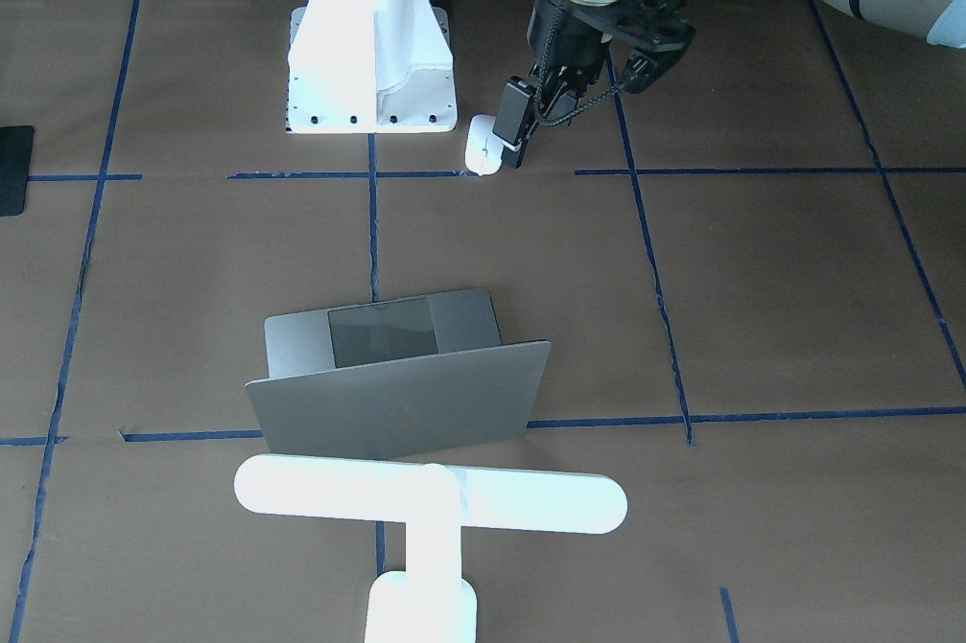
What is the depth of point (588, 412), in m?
0.854
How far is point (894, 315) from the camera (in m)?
0.934
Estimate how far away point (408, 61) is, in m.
1.040
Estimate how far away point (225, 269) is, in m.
0.922
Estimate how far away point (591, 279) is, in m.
0.938
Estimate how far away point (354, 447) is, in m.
0.763
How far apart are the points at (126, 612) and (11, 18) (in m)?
0.974
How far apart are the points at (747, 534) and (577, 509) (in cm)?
46.1
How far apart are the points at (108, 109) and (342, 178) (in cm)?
38.2
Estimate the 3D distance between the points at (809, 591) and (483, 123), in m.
0.769
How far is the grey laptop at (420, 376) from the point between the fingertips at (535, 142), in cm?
27.6
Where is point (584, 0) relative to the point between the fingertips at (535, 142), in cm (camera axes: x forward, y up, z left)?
-15.8, 6.6, -1.3
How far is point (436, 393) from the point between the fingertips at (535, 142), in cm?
28.4
